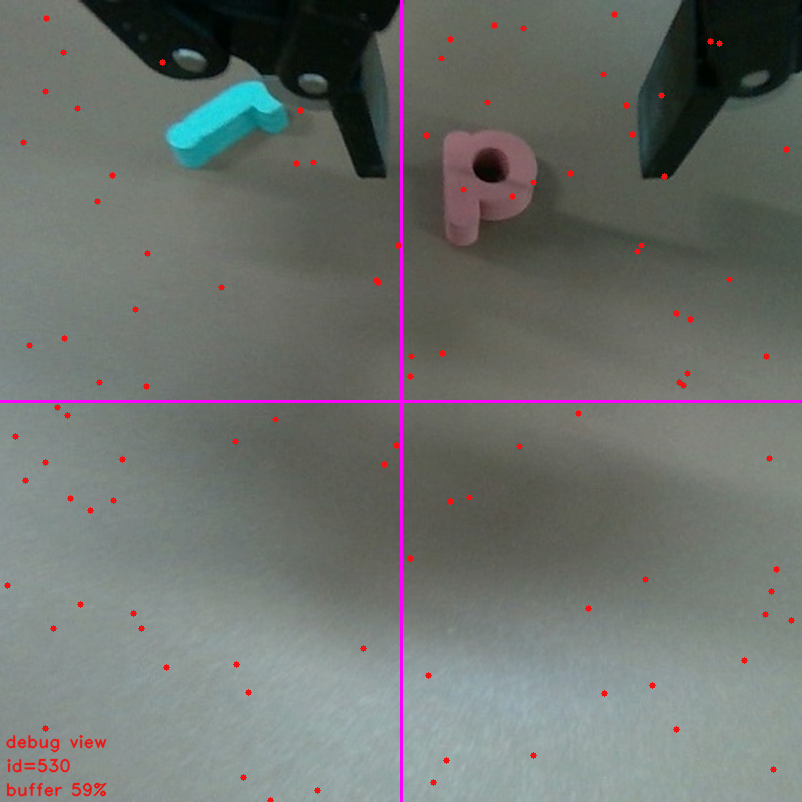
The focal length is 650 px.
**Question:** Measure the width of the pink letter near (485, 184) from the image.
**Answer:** 2.4 cm, roughly.

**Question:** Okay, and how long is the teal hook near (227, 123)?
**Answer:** That's around 3.2 cm.

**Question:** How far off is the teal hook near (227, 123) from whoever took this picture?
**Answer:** I'd say 17.7 cm.

